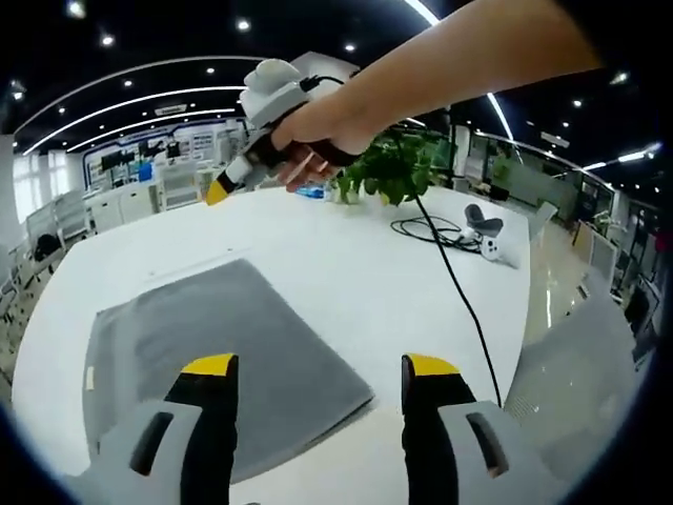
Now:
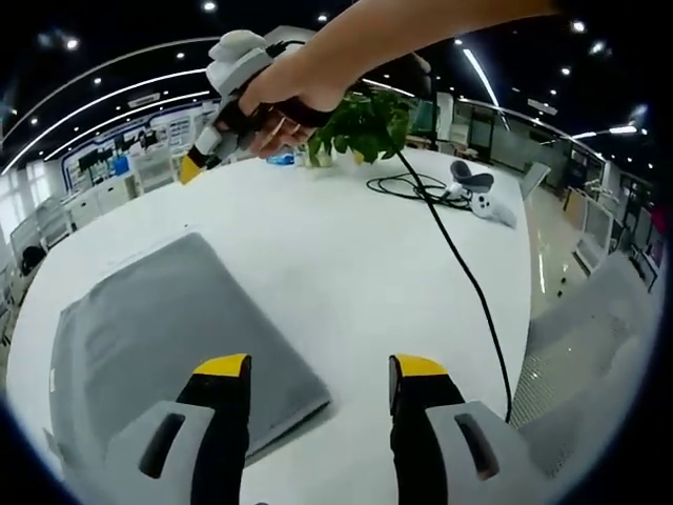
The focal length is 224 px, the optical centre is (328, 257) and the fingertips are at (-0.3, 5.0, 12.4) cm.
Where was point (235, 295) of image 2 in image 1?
[284, 313]
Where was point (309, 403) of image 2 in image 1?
[355, 400]
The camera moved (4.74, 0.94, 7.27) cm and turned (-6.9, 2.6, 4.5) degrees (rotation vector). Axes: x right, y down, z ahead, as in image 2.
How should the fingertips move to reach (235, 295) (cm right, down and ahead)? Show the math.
In image 1: (284, 313)
Lens distortion: too large to triangulate
Estimated depth ≈ 25.2 cm
Right of the camera ≈ -11.4 cm
Down from the camera ≈ 4.6 cm
From the fingertips = (right, down, depth) − fingertips = (-11.4, 4.6, 25.2) − (-0.3, 5.0, 12.4) = (-11.1, -0.4, 12.8) cm
Between the fingers? no
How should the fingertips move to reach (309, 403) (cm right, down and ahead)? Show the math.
In image 1: (355, 400)
Lens distortion: too large to triangulate
Estimated depth ≈ 15.2 cm
Right of the camera ≈ -1.5 cm
Down from the camera ≈ 11.8 cm
From the fingertips = (right, down, depth) − fingertips = (-1.5, 11.8, 15.2) − (-0.3, 5.0, 12.4) = (-1.2, 6.8, 2.8) cm
Between the fingers? no
